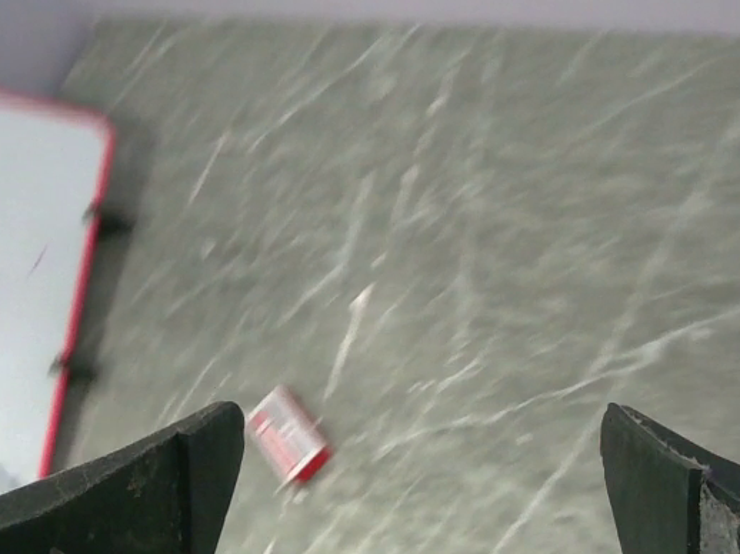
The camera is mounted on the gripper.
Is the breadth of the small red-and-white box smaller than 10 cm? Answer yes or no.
yes

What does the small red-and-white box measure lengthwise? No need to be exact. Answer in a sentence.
In the real world, the longest dimension of the small red-and-white box is about 7 cm.

